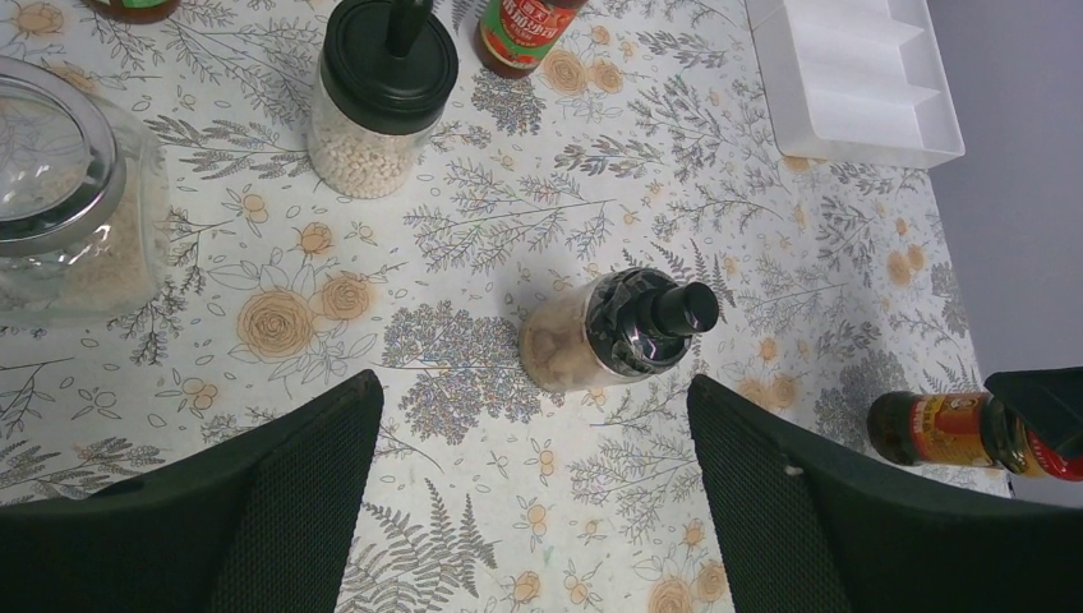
Is the black-lidded jar at pixel (607, 335) small enough across to fit a 10 centimetres opening?
yes
What's the distance to the red lid at pixel (1054, 469) from the camera position?
approx. 37.0 centimetres
What's the z-distance of the white compartmented tray at pixel (851, 67) from the camera?
approx. 62.7 centimetres
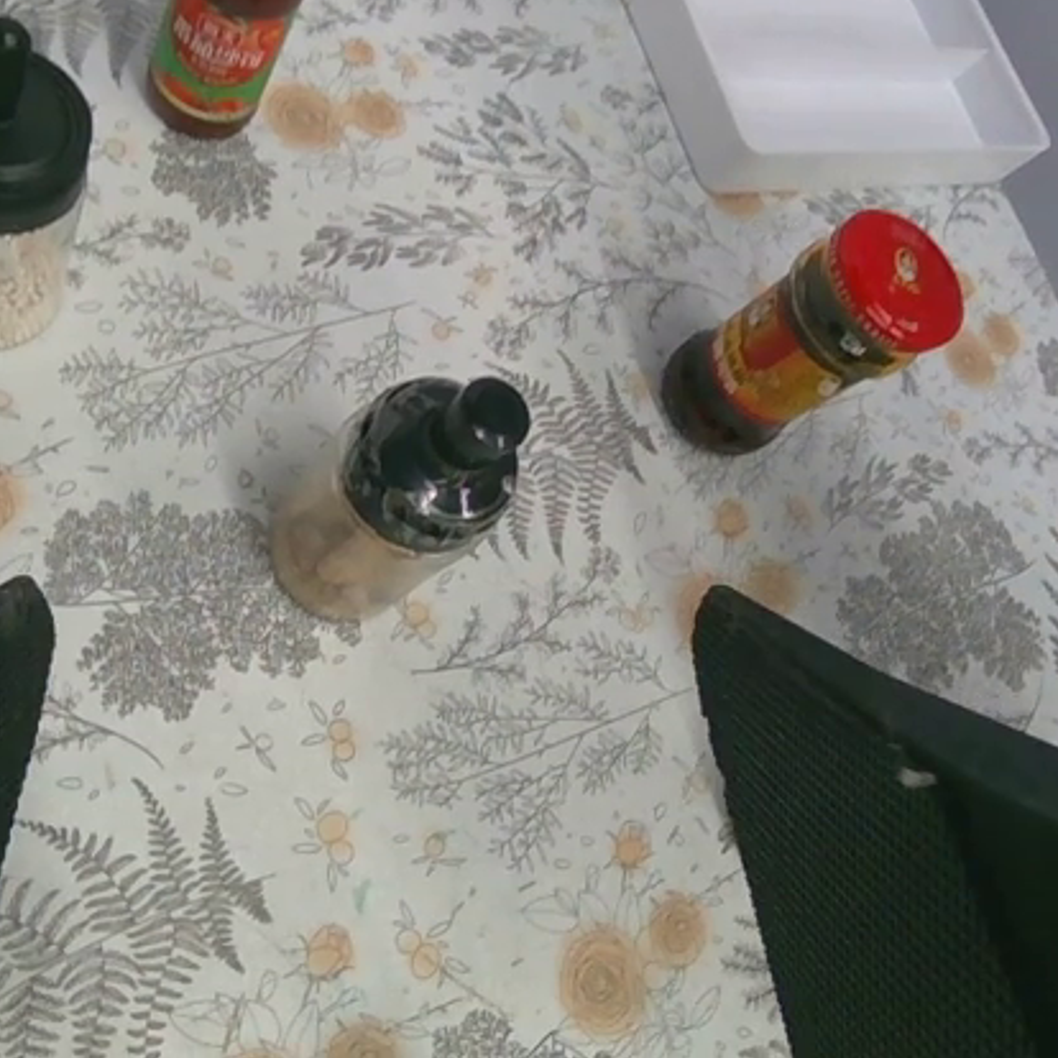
Is the red-lidded jar at pixel (862, 307) small enough across to fit a 9.1 centimetres opening?
yes
What's the distance to the white compartmented tray at pixel (811, 21) from the camera position?
approx. 73.1 centimetres
What's the z-distance of the red-lidded jar at pixel (862, 307) from the camera?
approx. 44.1 centimetres
